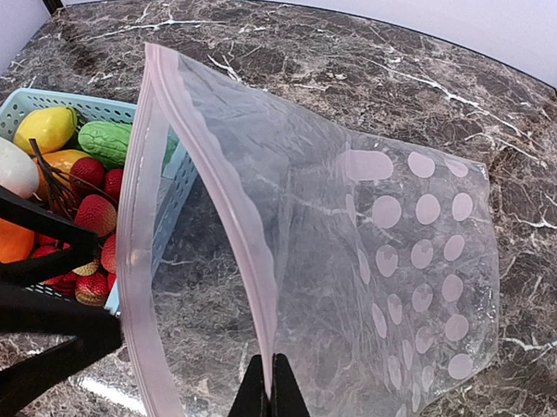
### Find the distance between the spot at x=80, y=203 and the camera.
[a] 435 millimetres
[b] 725 millimetres
[c] 261 millimetres
[c] 261 millimetres

### Which of the two, the spot at x=168, y=249 or the spot at x=333, y=73, is further from the camera?
[a] the spot at x=333, y=73
[b] the spot at x=168, y=249
[a] the spot at x=333, y=73

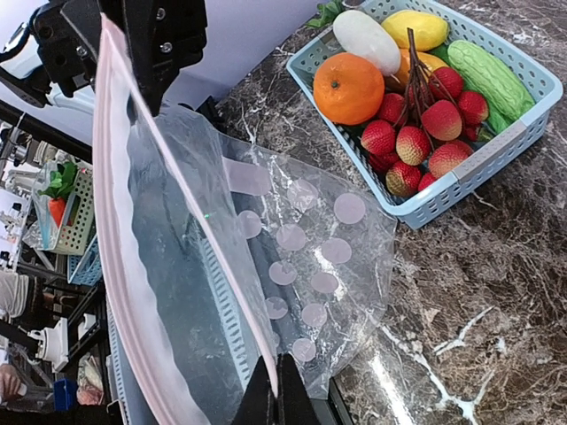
### Find the distance between the spot at x=280, y=12 and the camera.
[a] 552 millimetres
[b] 305 millimetres
[a] 552 millimetres

### Which of the two, the spot at x=27, y=158 or the spot at x=458, y=345, is further from the camera?
[a] the spot at x=458, y=345
[b] the spot at x=27, y=158
[b] the spot at x=27, y=158

